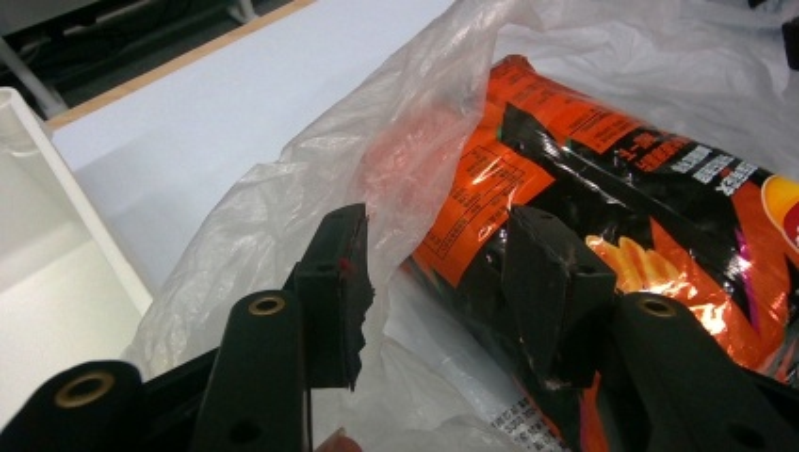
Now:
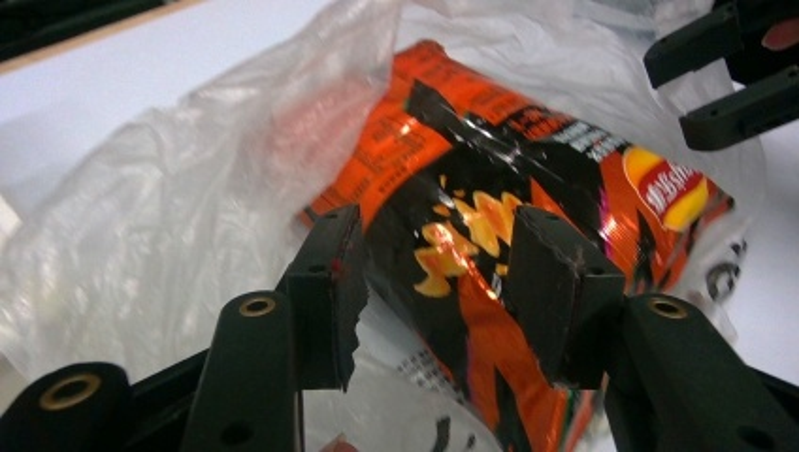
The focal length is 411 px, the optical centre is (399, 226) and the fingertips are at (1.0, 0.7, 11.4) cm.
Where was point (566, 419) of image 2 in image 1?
out of view
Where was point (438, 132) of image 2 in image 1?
[537, 164]
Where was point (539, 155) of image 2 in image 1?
[657, 189]
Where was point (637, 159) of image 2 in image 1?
[779, 191]
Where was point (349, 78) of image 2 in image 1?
[440, 107]
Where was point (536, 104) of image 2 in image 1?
[644, 126]
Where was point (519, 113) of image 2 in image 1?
[628, 139]
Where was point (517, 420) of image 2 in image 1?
out of view
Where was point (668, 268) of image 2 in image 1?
out of view
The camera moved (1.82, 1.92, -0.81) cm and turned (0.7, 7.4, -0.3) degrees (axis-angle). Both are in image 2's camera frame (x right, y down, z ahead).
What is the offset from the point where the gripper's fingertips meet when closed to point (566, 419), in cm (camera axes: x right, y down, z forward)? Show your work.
Same point in image 1: out of view, so can't triangulate
Estimated depth ≈ 13.5 cm
Right of the camera = (x − centre x) × depth / focal length = (566 − 399) × 13.5 / 411 = 5.5 cm
Down from the camera = (y − centre y) × depth / focal length = (419 − 226) × 13.5 / 411 = 6.3 cm
From the fingertips = (right, down, depth) − fingertips = (5.5, 6.3, 13.5) − (1.0, 0.7, 11.4) = (4.5, 5.6, 2.1) cm
Between the fingers? no
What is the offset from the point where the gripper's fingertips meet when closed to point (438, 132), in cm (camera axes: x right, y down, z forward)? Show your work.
Same point in image 1: (537, 164)
Lens distortion: small
Corrected for the turn = (537, 164) rotated by (-0.7, -7.4, 0.3) degrees = (480, 172)
Shift in x = 480 − 438 = 42 px
Pixels from centre = 480 − 399 = 81 px
Depth = (focal length × move right − pixels from centre × move ahead) / shift = (411 × 1.82 − 81 × (-0.81)) / 42 = (748.02 − (-65.61)) / 42 = 813.63 / 42 = 19.4 cm
Right of the camera = (x − centre x) × depth / focal length = (438 − 399) × 19.4 / 411 = 1.8 cm
Down from the camera = (y − centre y) × depth / focal length = (132 − 226) × 19.4 / 411 = -4.4 cm
From the fingertips = (right, down, depth) − fingertips = (1.8, -4.4, 19.4) − (1.0, 0.7, 11.4) = (0.8, -5.1, 8.0) cm
Between the fingers? no
